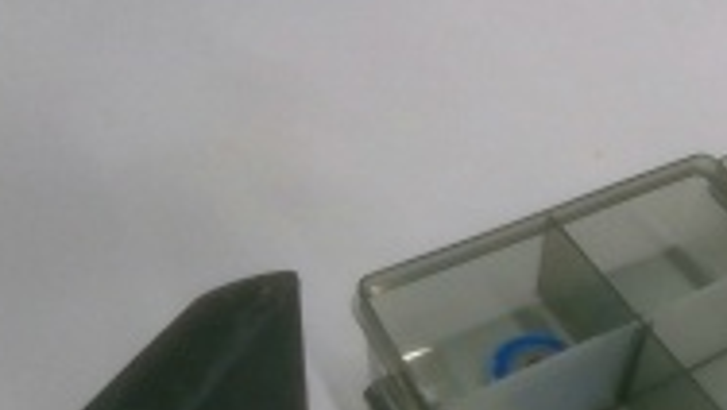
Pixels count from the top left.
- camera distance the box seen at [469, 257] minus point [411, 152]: -0.094 m.
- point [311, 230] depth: 0.313 m.
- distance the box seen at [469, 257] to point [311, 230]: 0.081 m.
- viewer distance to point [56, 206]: 0.327 m.
